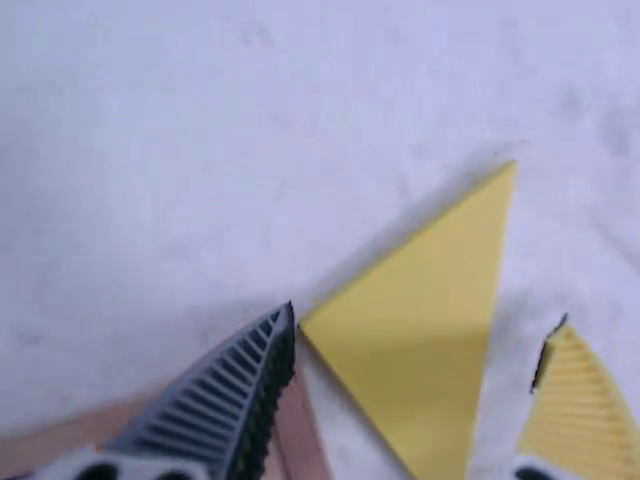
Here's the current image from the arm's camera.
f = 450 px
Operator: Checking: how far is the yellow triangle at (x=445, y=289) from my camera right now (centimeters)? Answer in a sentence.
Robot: The depth of the yellow triangle at (x=445, y=289) is 12.6 centimeters.
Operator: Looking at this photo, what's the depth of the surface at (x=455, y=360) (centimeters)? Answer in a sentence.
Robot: The surface at (x=455, y=360) appears at a camera distance of 12.8 centimeters.
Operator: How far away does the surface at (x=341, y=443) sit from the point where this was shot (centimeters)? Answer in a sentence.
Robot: The range from the camera to the surface at (x=341, y=443) is 13.2 centimeters.
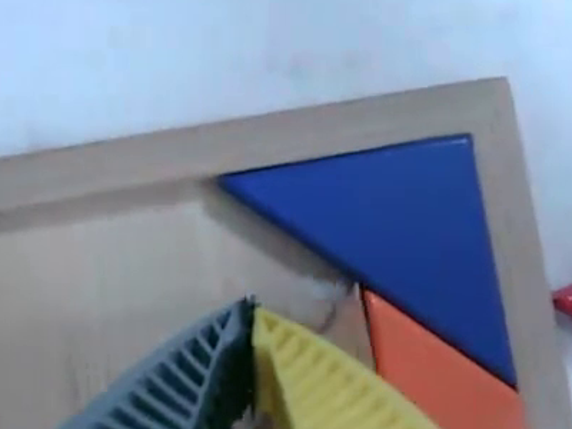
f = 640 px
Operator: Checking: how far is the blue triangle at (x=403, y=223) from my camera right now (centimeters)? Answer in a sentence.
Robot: The depth of the blue triangle at (x=403, y=223) is 12.1 centimeters.
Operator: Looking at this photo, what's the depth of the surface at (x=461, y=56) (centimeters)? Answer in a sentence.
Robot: The surface at (x=461, y=56) appears at a camera distance of 13.2 centimeters.
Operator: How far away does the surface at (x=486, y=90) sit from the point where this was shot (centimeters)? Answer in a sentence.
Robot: The range from the camera to the surface at (x=486, y=90) is 12.4 centimeters.
